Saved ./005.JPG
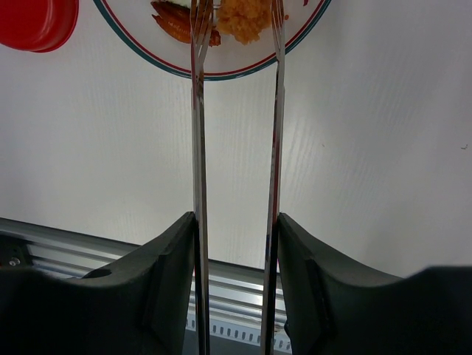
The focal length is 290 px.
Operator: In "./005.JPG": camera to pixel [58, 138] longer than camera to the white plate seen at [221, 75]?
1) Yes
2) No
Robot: 1) Yes
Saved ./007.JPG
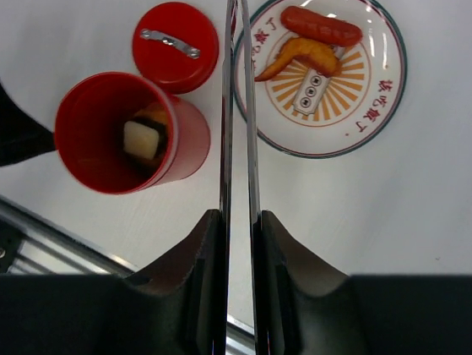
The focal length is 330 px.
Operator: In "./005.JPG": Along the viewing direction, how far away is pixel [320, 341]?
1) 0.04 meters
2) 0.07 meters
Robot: 2) 0.07 meters
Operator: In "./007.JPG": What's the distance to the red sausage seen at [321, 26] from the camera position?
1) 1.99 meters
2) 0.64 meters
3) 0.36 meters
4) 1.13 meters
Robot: 3) 0.36 meters
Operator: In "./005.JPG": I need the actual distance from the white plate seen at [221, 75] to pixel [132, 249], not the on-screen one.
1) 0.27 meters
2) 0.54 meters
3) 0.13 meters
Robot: 1) 0.27 meters
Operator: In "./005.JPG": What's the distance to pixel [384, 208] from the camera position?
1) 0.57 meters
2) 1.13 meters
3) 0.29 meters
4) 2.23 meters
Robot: 3) 0.29 meters
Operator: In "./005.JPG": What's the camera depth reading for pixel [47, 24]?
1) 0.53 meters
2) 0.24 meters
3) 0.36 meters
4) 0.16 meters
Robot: 2) 0.24 meters
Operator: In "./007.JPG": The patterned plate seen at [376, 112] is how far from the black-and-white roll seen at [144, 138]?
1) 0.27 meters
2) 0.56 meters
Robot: 1) 0.27 meters
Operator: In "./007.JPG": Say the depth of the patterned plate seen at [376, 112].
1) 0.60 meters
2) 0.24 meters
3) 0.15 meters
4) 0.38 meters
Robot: 4) 0.38 meters
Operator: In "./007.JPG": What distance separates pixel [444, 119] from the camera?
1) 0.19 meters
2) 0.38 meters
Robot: 2) 0.38 meters
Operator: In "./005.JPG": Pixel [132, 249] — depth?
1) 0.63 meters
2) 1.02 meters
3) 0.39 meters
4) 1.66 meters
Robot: 3) 0.39 meters
